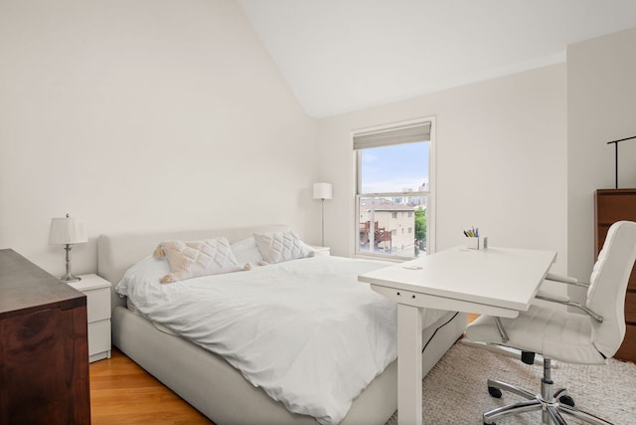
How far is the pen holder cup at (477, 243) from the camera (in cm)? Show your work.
Opposite edges: (465, 243), (488, 242)
Physical size ~ 17.3 cm
Apparent size = sqrt((488 - 465)**2 + (243 - 242)**2) = 23 px
Focal length ~ 320 px
Depth = focal length * physical size / apparent size = 320 * 17.3 / 23 = 240.7 cm
